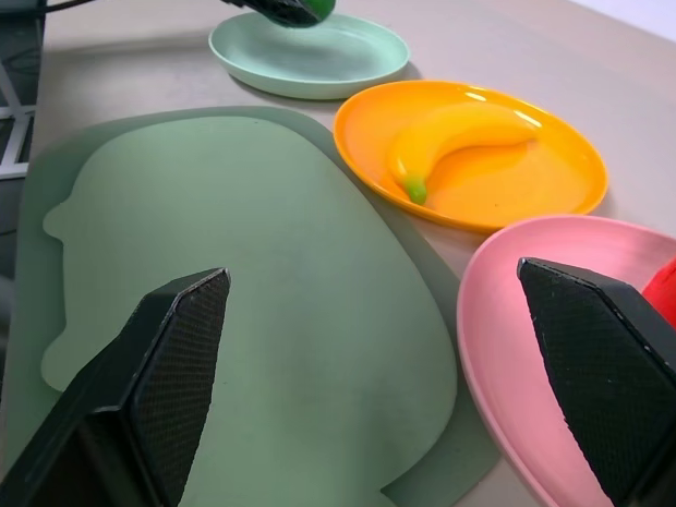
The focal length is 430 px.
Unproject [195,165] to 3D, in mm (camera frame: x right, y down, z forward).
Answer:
(-97, -61, 294)

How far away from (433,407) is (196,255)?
0.144m

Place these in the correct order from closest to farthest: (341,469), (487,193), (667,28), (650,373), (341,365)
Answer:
1. (650,373)
2. (341,469)
3. (341,365)
4. (487,193)
5. (667,28)

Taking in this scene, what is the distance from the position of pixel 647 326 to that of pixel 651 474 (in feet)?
0.069

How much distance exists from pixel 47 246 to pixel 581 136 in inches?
14.34

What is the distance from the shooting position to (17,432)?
16.2cm

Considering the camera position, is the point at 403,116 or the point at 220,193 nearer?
the point at 220,193

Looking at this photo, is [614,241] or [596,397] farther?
[614,241]

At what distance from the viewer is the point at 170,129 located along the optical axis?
325mm

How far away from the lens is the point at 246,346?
198 mm

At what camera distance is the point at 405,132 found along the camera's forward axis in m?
0.316

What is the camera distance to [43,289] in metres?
0.211

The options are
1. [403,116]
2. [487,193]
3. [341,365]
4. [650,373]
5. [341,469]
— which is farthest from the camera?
[403,116]

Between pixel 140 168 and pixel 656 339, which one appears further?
pixel 140 168

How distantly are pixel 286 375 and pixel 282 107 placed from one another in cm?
24.9

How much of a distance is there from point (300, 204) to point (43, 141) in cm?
19.8

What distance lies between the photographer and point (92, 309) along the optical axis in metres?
0.204

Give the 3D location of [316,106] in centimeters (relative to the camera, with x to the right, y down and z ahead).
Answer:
(-1.8, -12.5, 36.5)

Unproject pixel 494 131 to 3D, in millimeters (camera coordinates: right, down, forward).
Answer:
(121, -94, 332)

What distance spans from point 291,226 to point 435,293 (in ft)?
0.305

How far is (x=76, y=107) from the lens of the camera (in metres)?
0.344

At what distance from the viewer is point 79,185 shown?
10.49 inches

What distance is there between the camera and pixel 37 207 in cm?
25.2
